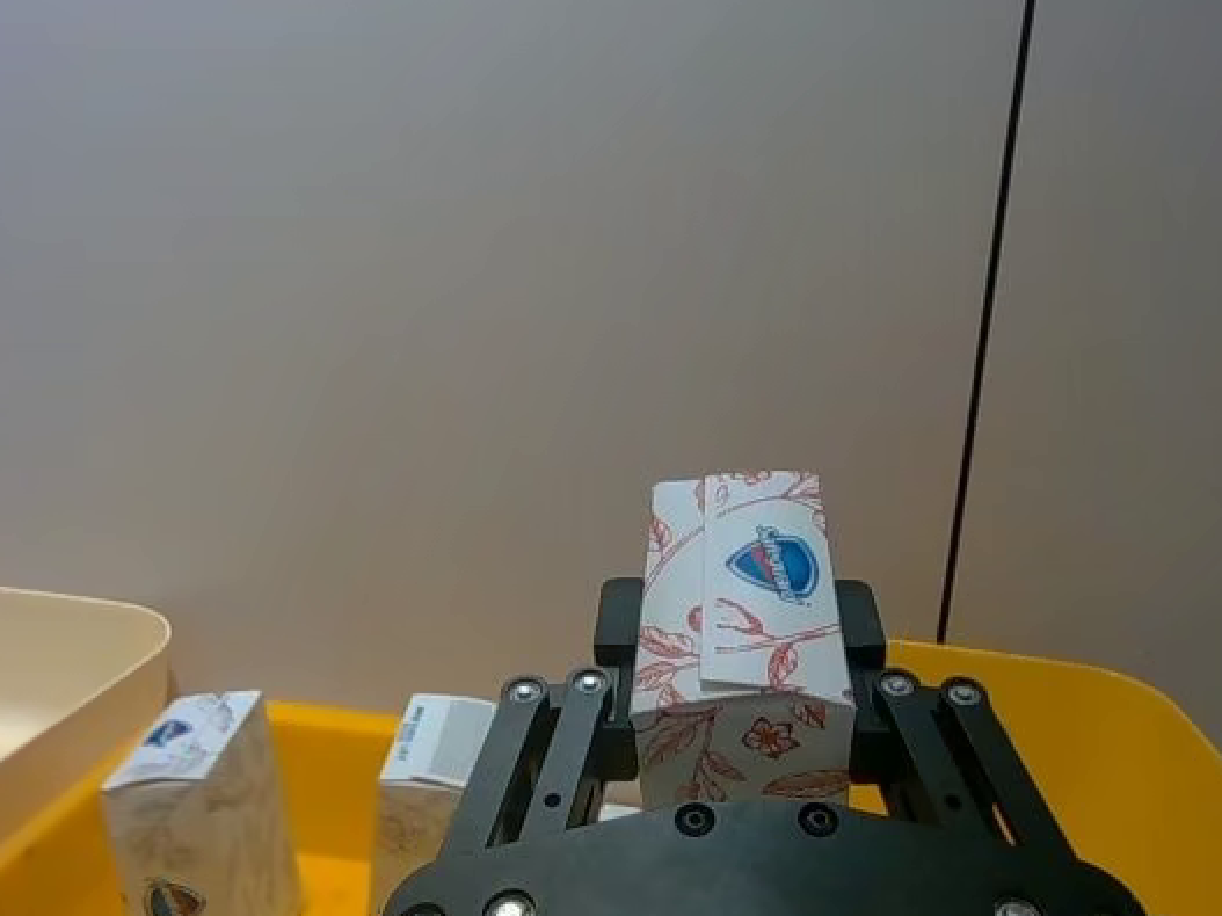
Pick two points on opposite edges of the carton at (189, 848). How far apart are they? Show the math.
Actual span ≈ 6.6 cm
Endpoints: (116, 863), (286, 829)
Span in the image = √((286 - 116)² + (863 - 829)²) = 173 px
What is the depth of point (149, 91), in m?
0.430
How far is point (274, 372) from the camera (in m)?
0.454
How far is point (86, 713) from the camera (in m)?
0.396
